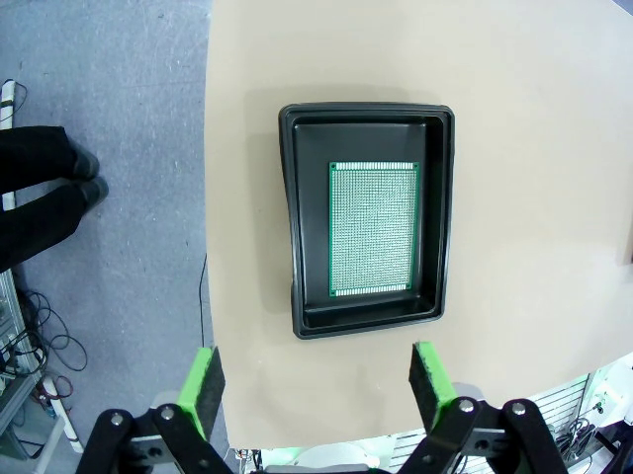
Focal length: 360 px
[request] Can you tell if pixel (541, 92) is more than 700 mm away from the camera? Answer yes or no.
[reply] No.
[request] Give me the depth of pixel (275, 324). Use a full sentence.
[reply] Relative to the camera, pixel (275, 324) sits at a depth of 319 mm.
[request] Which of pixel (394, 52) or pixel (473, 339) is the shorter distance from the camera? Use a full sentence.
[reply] In the depth comparison of pixel (394, 52) and pixel (473, 339), the closer one is pixel (394, 52).
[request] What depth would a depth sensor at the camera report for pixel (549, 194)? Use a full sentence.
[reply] Relative to the camera, pixel (549, 194) sits at a depth of 337 mm.
